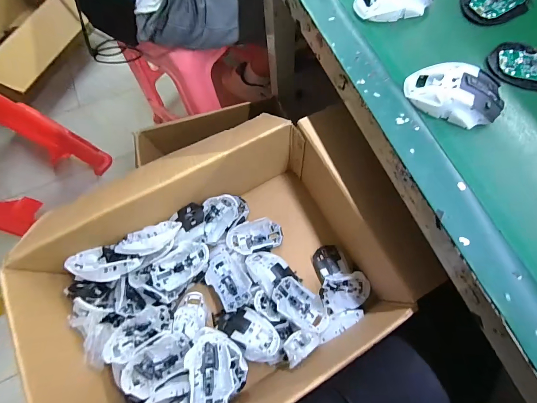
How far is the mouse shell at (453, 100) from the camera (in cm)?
36.7
